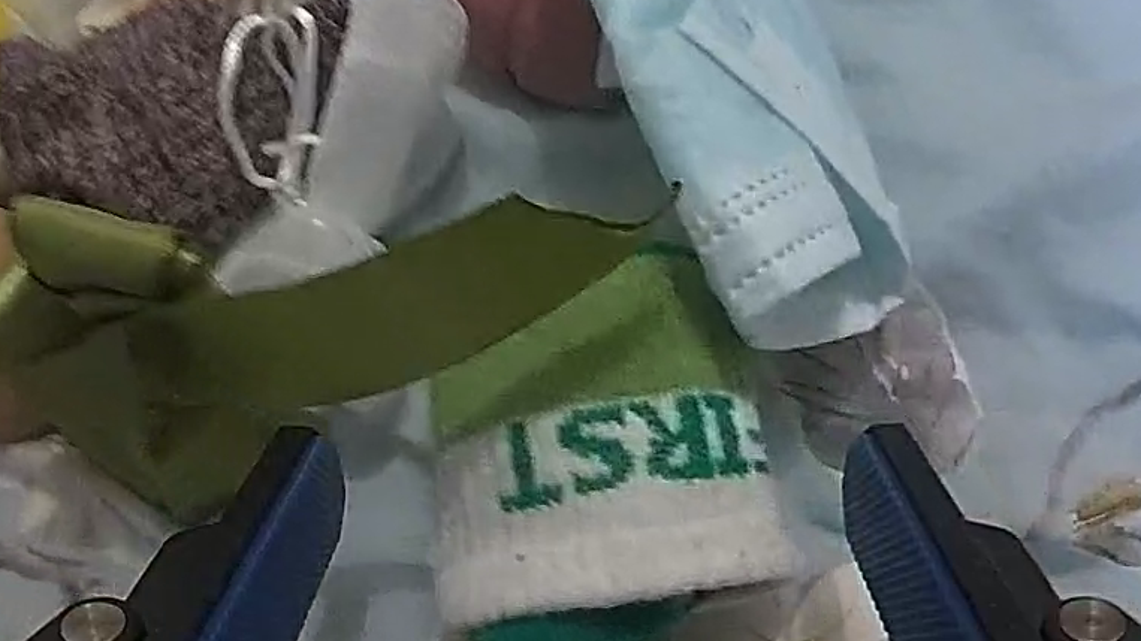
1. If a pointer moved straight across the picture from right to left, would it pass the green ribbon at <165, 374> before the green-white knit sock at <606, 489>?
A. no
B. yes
A
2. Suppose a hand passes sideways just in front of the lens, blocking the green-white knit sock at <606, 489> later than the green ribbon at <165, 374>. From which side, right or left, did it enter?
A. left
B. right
A
